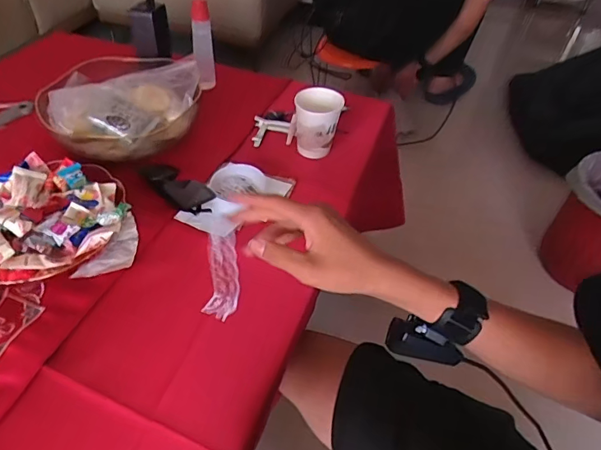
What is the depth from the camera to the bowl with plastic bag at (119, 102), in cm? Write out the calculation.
Opposite edges: (35, 111), (199, 107)
True size across the line of sight ≈ 24.3 cm
Size in pixels = √((199 - 35)² + (111 - 107)²) = 164 px
Focal length ≈ 430 px
Distance = focal length · true size / size in pixels = 430 · 24.3 / 164 = 63.7 cm
